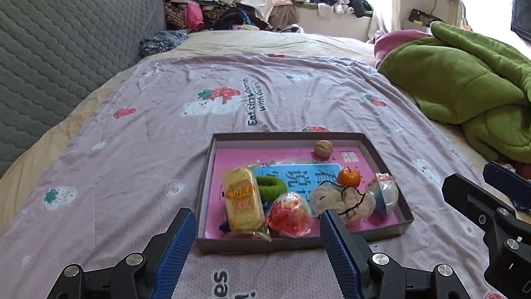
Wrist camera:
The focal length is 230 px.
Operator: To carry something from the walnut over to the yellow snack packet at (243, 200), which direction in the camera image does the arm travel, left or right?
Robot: left
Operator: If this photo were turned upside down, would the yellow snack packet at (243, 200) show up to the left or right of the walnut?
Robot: right
